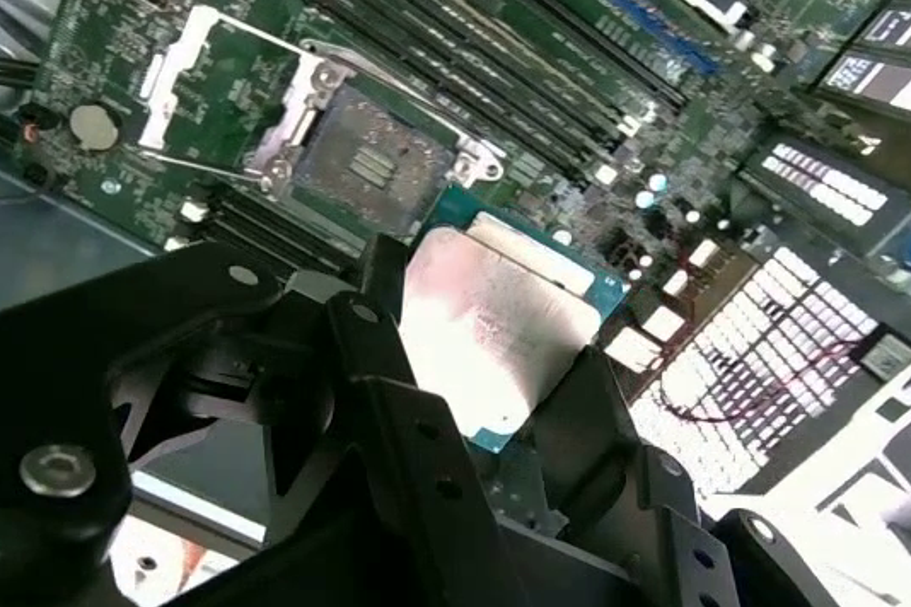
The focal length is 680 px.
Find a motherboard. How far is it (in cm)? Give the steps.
Pixel: (289, 111)
Edge pixels: (23, 121), (840, 121)
Apparent size = 840 - 23 = 817 px
Actual size ≈ 32.7 cm
Distance = focal length · actual size / apparent size = 680 · 32.7 / 817 = 27.2 cm
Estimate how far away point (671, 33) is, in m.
0.28
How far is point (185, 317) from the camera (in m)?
0.09
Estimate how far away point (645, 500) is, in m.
0.11
